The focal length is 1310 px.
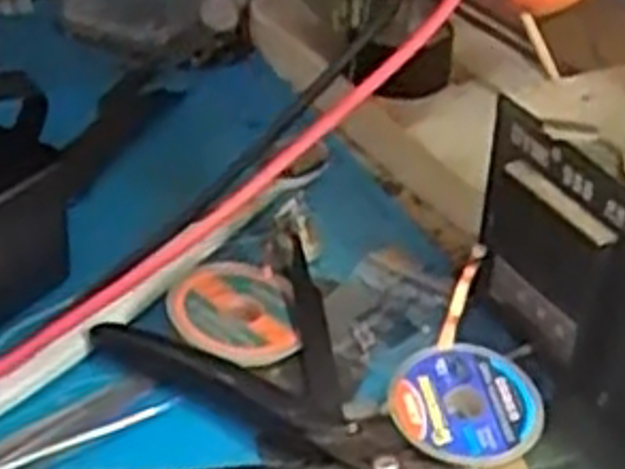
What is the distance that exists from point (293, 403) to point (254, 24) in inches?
9.72

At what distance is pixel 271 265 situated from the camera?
44.2 centimetres

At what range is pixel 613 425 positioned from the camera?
0.382 m

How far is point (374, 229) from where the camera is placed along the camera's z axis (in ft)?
1.615

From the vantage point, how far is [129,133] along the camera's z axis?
526mm

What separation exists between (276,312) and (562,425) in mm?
96

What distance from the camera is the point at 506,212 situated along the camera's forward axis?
41.0 cm

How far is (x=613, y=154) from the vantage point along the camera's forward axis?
0.360 metres

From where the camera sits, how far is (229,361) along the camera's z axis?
401 mm

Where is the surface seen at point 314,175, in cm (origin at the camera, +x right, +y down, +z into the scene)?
(0.1, -2.2, 49.2)

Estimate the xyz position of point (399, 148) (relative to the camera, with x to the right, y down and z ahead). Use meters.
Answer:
(0.034, -0.033, 0.507)

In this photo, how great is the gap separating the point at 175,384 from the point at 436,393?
0.254 feet

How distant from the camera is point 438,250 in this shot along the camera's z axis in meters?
0.478

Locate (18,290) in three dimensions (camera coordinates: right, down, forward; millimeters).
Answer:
(-90, 18, 419)

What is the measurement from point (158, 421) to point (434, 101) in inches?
7.91

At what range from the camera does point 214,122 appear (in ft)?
1.750

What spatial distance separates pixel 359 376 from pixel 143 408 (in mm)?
67
